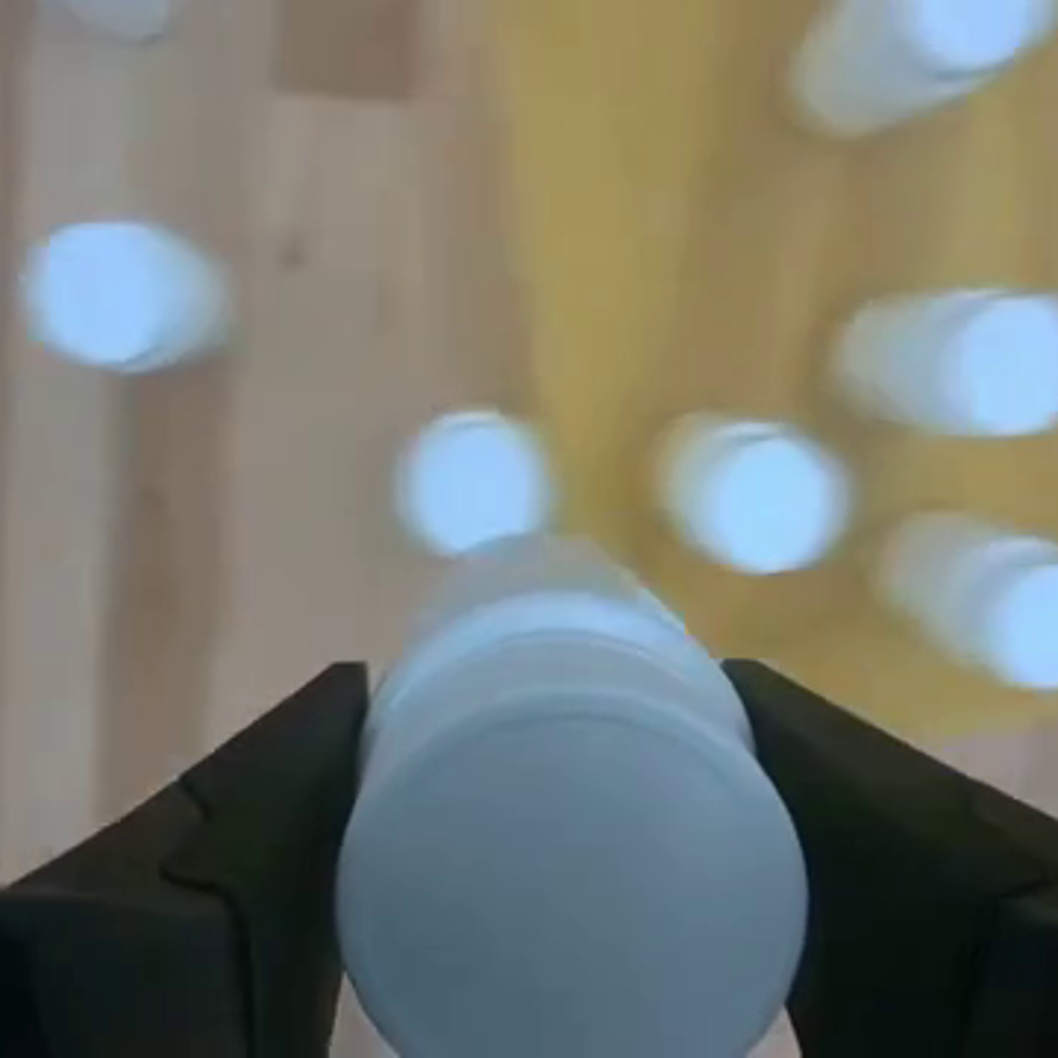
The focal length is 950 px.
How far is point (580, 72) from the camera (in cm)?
29.2
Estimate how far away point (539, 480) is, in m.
0.248
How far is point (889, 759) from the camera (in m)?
0.078
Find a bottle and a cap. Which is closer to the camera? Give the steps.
Bottle: pixel (577, 886), depth ≈ 7.2 cm
Cap: pixel (471, 471), depth ≈ 24.6 cm
Depths: 7.2 < 24.6
Closer to the camera: bottle
